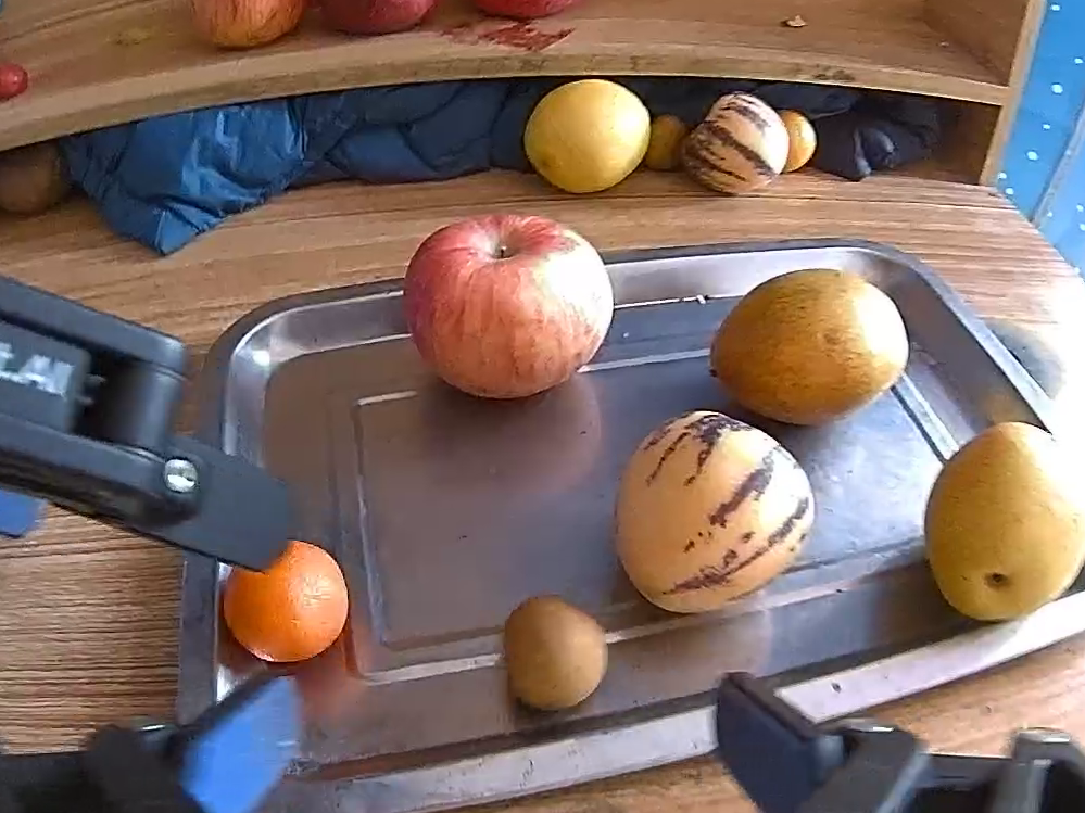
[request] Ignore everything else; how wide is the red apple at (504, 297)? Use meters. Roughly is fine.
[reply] 0.07
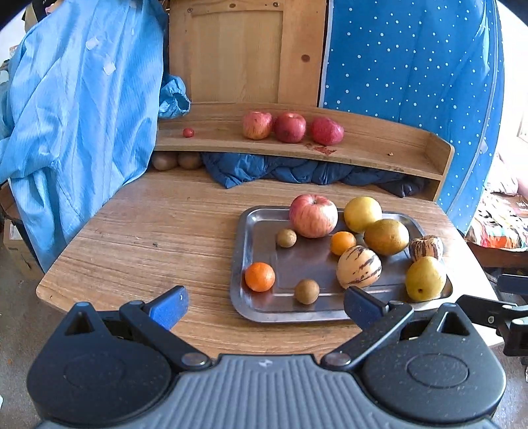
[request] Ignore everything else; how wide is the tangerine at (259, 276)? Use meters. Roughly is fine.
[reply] 0.03
